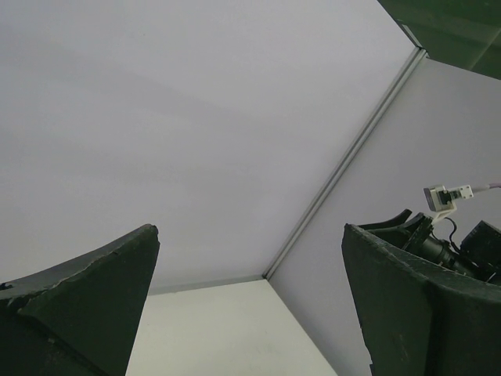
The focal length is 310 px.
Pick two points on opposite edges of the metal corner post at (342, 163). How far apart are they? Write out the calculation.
Real size: about 94.3 cm
Edges: (264, 277), (422, 49)
Size in the image = sqrt((422 - 264)^2 + (277 - 49)^2) = 277 px
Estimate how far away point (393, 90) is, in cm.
95.0
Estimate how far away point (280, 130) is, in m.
0.814
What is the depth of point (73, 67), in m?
0.481
